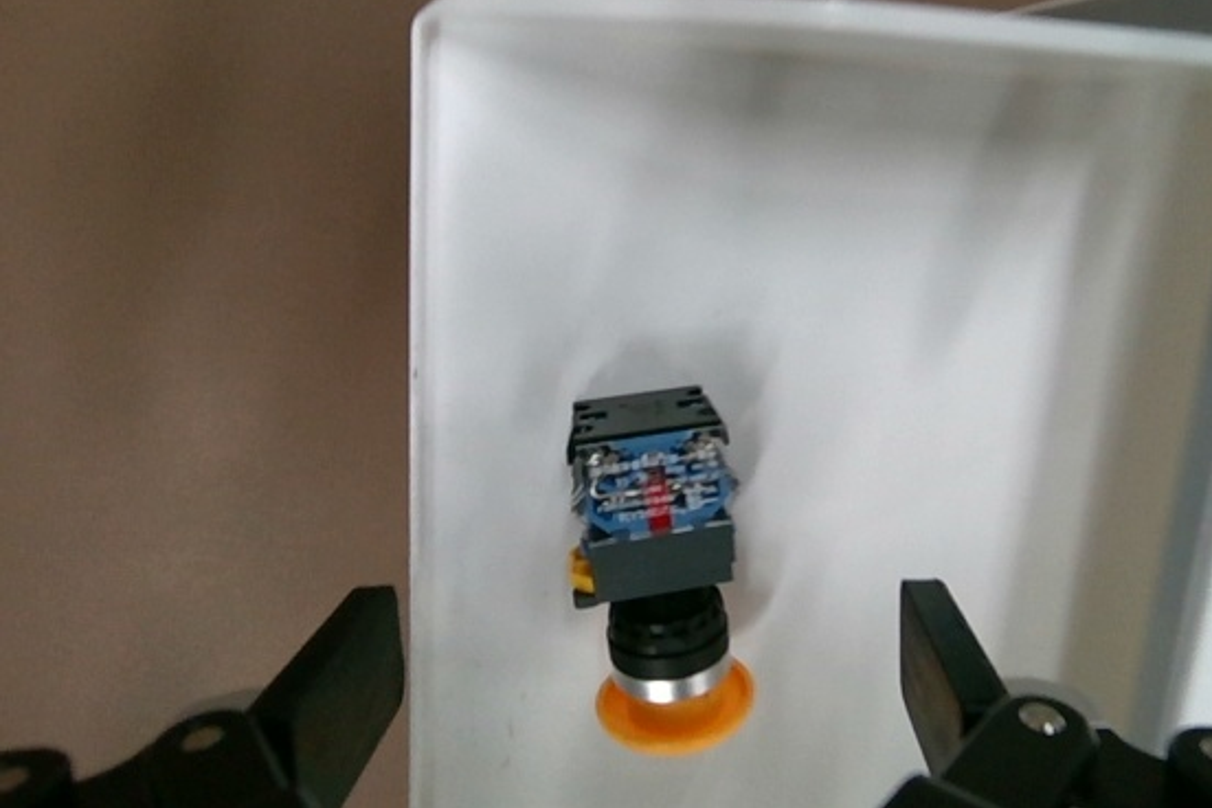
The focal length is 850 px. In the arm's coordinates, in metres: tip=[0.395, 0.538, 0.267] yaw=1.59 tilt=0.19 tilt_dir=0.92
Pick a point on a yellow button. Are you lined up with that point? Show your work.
Yellow button: at (655, 530)
Going straight down, the gripper lands at: (642, 545)
Gap right in the image: about 0.003 m
Gap up in the image: about 0.003 m
Image right, in the arm's axes = (cos(yaw), sin(yaw)) = (cos(1.59), sin(1.59)) = (-0.019, 1.000)
Image up, in the arm's axes = (-sin(yaw), cos(yaw)) = (-1.000, -0.019)
Move = gap right * image right + gap up * image up = 0.003 * (-0.019, 1.000) + 0.003 * (-1.000, -0.019) = (-0.003, 0.003) m
New position = tip + move = (0.395, 0.538) + (-0.003, 0.003) = (0.392, 0.541) m
Length of the move = sqrt((-0.003)^2 + 0.003^2) = 0.004 m
Lined up (within 0.02 m)? 0.004 < 0.02, so yes
